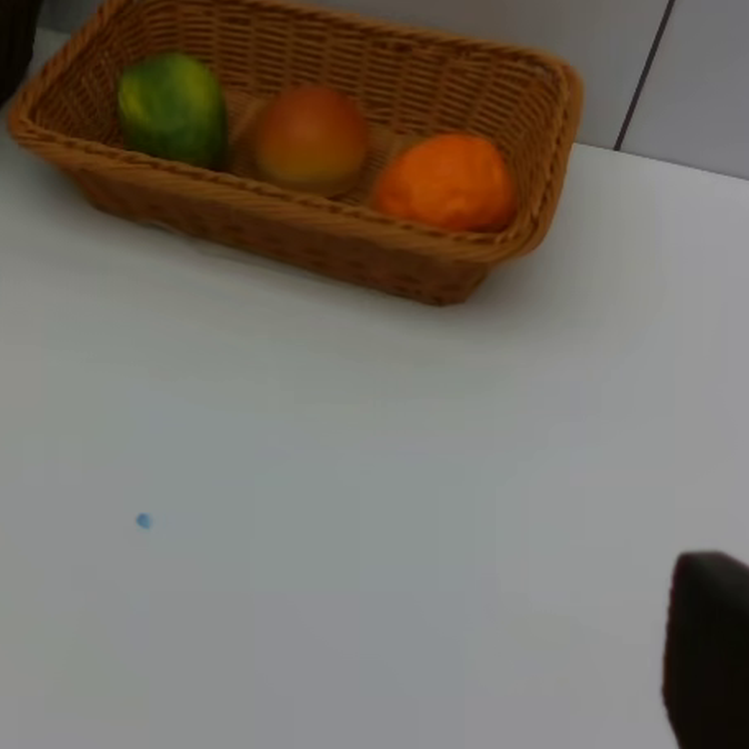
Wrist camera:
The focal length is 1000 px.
Depth estimate for the light basket near (288, 234), please. Use cm. Leave out the unit. -> 51.7
In this wrist-cam shot, is the light basket near (288, 234) on the left or the right side of the fingers? -> right
